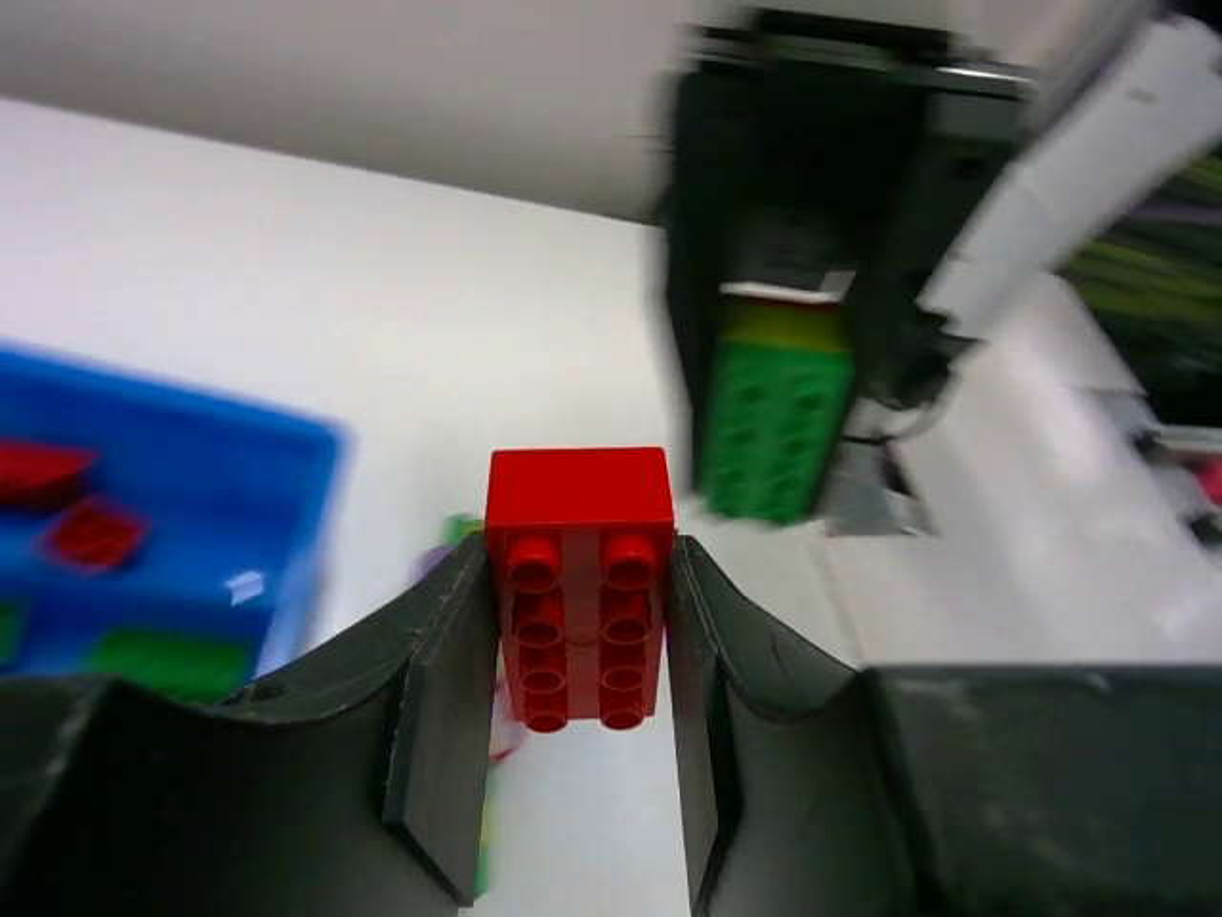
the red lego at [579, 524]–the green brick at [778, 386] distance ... 10.2 centimetres.
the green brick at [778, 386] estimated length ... 6.6 centimetres.
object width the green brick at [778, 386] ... 3.6 centimetres.
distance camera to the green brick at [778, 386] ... 20.8 centimetres.
